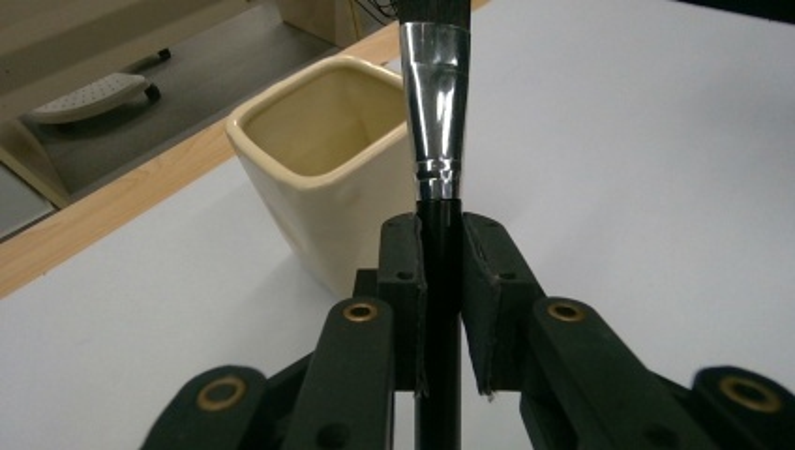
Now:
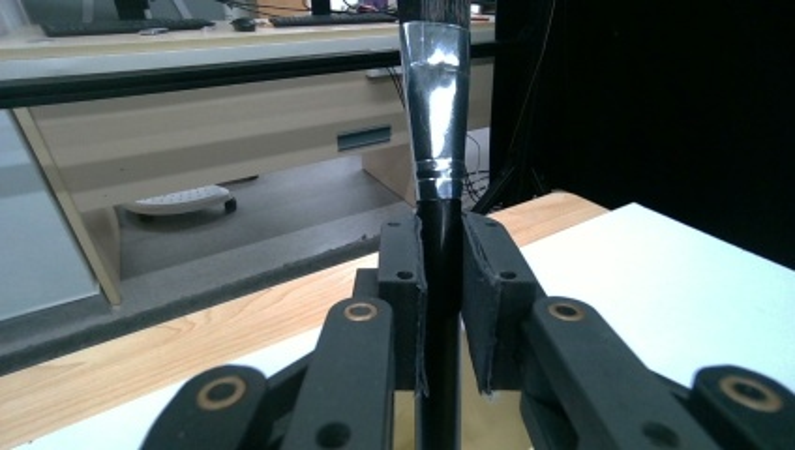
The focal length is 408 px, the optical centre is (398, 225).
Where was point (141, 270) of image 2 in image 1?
[87, 180]
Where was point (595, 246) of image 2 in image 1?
[502, 20]
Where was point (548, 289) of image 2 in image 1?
hidden
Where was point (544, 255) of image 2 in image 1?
hidden
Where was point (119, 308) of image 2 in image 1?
hidden
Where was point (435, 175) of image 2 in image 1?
moved
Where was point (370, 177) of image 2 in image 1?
[293, 28]
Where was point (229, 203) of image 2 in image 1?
[150, 91]
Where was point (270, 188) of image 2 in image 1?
[189, 64]
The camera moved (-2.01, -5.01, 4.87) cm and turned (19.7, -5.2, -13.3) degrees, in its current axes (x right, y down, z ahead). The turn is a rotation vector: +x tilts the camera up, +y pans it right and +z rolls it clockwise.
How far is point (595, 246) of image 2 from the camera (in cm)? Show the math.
Match in image 1: (502, 20)
Lens distortion: small
With the camera's turn undone = (502, 20) rotated by (-19.7, 5.2, 13.3) degrees = (557, 201)
Shift in y = 201 - 246 = -45 px
Pixels from centre = 201 - 225 = -24 px
Depth = (focal length * move down - pixels from centre * move ahead) / shift = (408 * (-5.01) - (-24) * 4.87) / (-45) = (-2044.08 - (-116.88)) / (-45) = -1927.2 / (-45) = 42.8 cm
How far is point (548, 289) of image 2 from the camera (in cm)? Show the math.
Match in image 1: hidden, so can't triangulate
Depth by eye ≈ 36.2 cm
